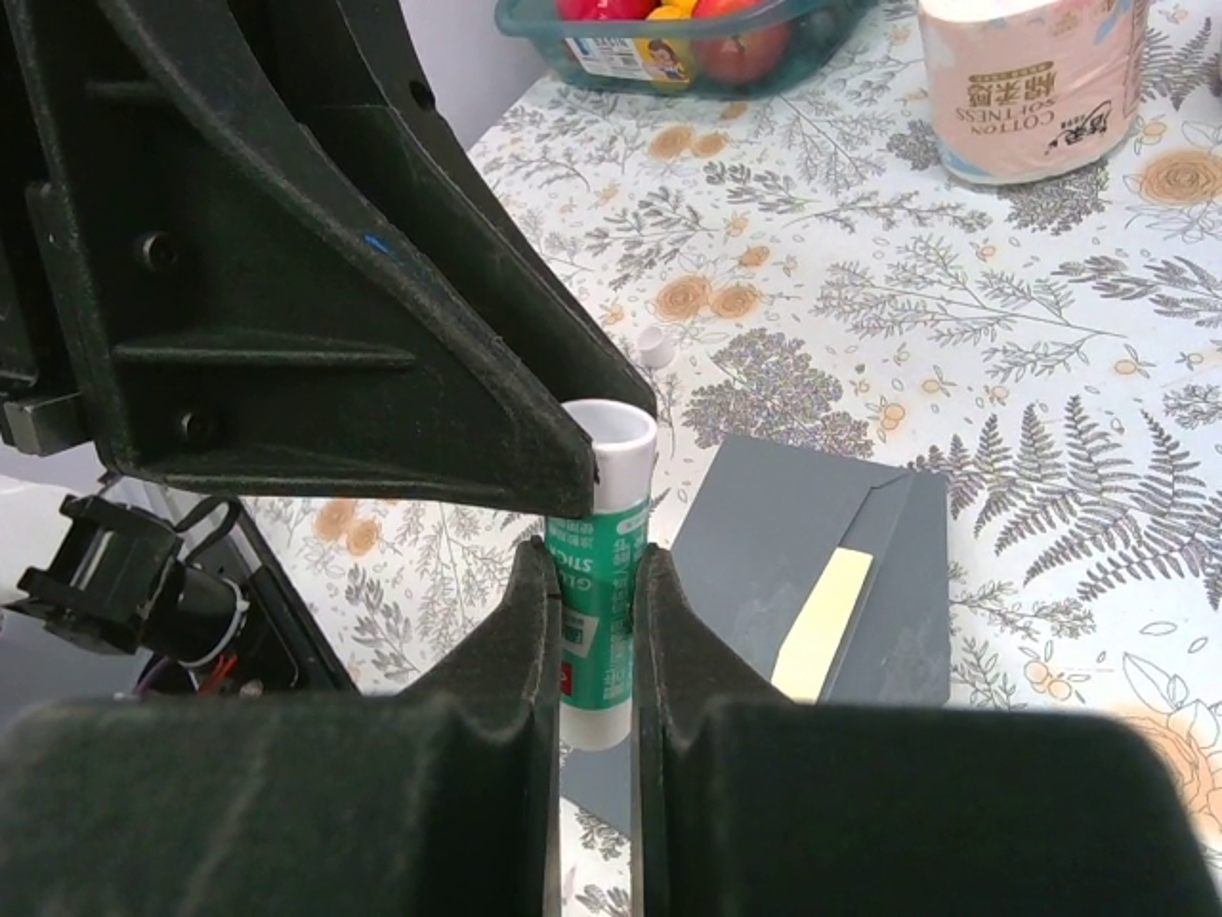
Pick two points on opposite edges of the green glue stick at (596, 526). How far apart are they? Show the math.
Actual span ≈ 6.8 cm
Opposite edges: (576, 747), (608, 399)
Span in the image = √((608 − 576)² + (747 − 399)²) = 349 px
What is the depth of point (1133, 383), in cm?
35.7
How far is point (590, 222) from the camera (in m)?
0.612
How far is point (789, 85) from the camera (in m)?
0.587
